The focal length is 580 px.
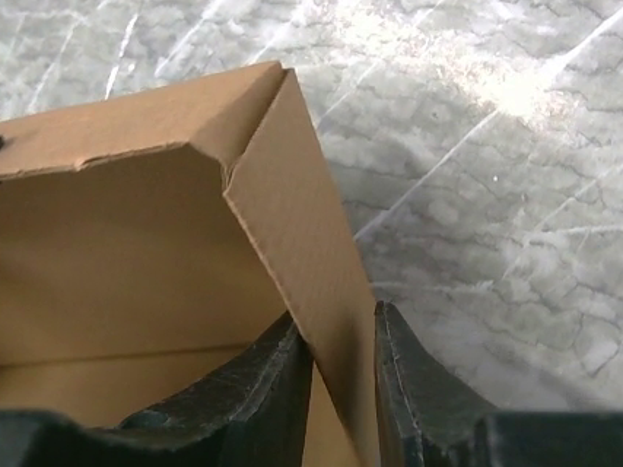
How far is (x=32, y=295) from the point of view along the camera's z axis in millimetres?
204

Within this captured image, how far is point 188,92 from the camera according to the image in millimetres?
136

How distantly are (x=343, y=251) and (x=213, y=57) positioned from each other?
0.106 metres

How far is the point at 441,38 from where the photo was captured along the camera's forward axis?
0.177 m

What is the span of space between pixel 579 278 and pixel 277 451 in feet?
0.329

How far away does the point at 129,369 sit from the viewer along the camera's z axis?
8.37 inches

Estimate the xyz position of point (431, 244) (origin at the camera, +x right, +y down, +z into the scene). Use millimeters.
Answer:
(38, 3, 179)

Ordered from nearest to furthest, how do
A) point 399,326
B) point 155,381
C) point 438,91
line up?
point 399,326 → point 438,91 → point 155,381

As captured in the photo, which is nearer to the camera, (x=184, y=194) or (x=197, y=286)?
(x=184, y=194)

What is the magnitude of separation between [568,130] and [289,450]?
0.114m

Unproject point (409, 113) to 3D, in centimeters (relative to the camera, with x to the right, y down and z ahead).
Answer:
(3.1, -3.8, 18.2)

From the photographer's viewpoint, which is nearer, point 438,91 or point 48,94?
point 438,91

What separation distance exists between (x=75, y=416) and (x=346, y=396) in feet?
0.366

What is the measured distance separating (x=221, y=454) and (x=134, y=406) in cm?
14.5

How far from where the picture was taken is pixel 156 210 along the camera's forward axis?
0.566 ft

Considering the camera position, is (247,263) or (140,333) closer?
(247,263)

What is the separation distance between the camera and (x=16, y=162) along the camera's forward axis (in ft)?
0.416

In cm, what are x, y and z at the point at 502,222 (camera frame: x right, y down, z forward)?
(5.7, -0.3, 16.8)

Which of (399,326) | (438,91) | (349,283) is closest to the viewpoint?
(399,326)

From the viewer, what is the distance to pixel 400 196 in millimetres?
184

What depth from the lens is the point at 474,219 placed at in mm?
172

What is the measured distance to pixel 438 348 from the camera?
178 millimetres

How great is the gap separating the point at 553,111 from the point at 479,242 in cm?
4.4
